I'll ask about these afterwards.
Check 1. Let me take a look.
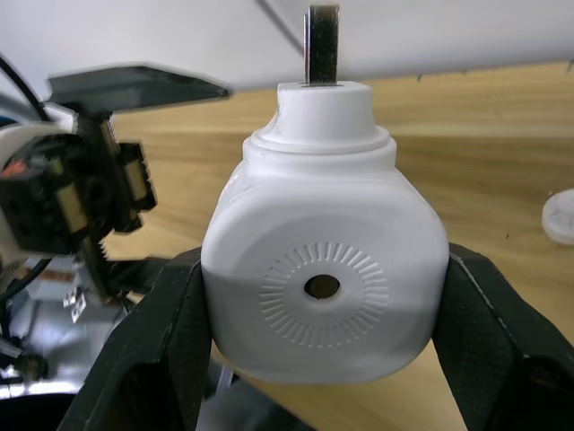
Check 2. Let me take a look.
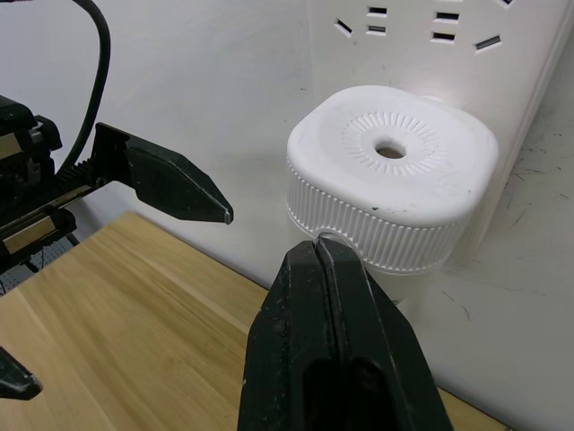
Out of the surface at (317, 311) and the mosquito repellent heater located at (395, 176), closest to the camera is the surface at (317, 311).
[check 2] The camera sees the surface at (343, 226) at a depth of 9 cm.
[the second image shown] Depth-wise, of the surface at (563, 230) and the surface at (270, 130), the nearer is the surface at (563, 230).
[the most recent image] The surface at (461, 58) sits 12 cm from the camera.
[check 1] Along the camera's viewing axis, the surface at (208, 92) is 12 cm out.
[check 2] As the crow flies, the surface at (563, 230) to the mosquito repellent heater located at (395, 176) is 11 cm.
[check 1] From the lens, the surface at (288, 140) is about 8 cm away.
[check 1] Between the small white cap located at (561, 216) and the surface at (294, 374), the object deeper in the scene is the small white cap located at (561, 216).
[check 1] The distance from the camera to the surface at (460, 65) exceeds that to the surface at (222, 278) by 20 cm.
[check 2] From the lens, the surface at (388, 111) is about 11 cm away.
